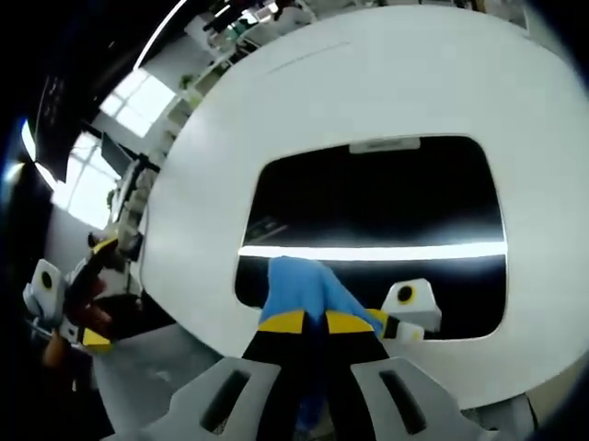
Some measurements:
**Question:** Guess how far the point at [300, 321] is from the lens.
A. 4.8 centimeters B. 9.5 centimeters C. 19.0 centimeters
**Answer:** B. 9.5 centimeters

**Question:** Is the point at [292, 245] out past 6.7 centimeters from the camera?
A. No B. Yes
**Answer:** B. Yes

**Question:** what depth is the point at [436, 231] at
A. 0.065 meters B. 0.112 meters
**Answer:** B. 0.112 meters

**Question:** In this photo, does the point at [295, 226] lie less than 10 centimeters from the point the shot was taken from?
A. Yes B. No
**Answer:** B. No

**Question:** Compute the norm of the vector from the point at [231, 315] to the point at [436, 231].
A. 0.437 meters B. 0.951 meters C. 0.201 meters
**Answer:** C. 0.201 meters

